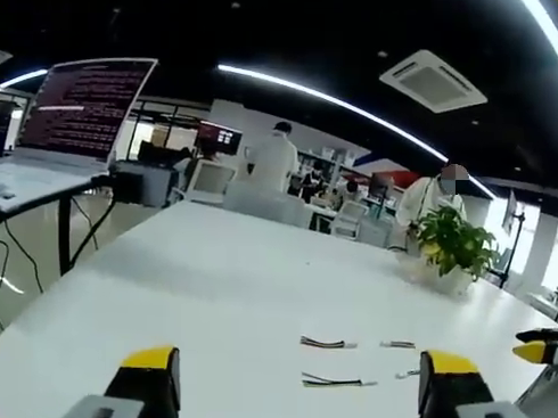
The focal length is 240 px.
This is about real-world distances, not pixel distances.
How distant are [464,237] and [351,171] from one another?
534.0 centimetres

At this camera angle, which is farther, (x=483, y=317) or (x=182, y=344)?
(x=483, y=317)

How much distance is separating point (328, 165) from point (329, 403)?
5.878 meters

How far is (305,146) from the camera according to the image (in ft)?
18.841

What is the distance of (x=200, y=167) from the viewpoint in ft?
7.109

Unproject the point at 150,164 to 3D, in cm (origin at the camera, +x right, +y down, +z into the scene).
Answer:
(-243.2, -90.1, 407.2)

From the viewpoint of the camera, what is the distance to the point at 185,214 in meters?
0.883

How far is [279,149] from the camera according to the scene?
269.5 centimetres

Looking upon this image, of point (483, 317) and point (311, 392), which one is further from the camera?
point (483, 317)

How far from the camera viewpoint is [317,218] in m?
3.395

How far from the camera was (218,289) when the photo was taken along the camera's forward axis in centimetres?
39.3

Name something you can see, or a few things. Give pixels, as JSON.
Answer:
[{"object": "laptop", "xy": [50, 129]}]

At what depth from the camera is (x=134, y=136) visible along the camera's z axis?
15.539 ft

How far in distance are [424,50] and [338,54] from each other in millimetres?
1359

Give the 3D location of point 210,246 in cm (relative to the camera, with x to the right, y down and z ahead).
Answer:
(-18.1, 9.4, 60.6)

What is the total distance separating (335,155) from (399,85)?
3191 mm

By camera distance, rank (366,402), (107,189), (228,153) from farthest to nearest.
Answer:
(107,189), (228,153), (366,402)

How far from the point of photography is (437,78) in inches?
77.81
